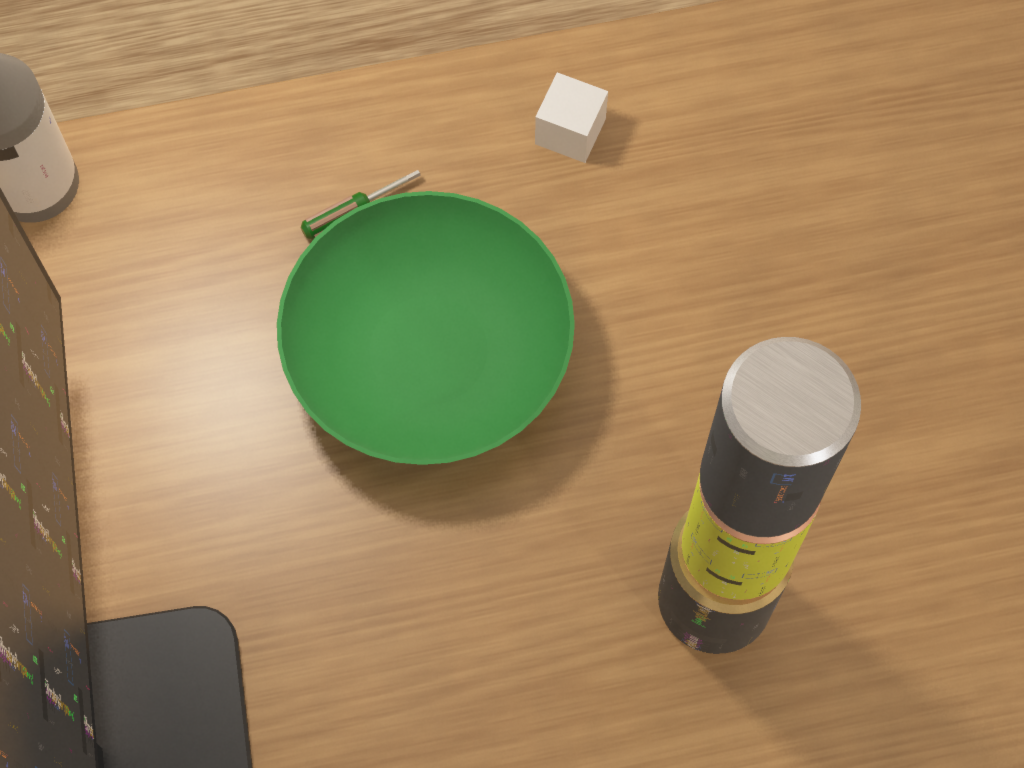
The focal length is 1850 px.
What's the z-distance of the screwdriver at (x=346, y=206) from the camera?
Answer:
Relative to the camera, the screwdriver at (x=346, y=206) sits at a depth of 1.29 m.
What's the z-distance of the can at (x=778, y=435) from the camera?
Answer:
Relative to the camera, the can at (x=778, y=435) sits at a depth of 0.87 m.
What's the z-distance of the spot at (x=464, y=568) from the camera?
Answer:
Relative to the camera, the spot at (x=464, y=568) sits at a depth of 1.21 m.
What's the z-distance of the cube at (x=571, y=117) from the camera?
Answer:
Relative to the camera, the cube at (x=571, y=117) sits at a depth of 1.29 m.
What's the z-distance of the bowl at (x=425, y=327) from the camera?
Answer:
Relative to the camera, the bowl at (x=425, y=327) sits at a depth of 1.27 m.
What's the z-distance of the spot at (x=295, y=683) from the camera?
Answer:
Relative to the camera, the spot at (x=295, y=683) sits at a depth of 1.18 m.
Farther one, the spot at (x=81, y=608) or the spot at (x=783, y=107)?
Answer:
Of the spot at (x=81, y=608) and the spot at (x=783, y=107), the camera is farther from the spot at (x=783, y=107).
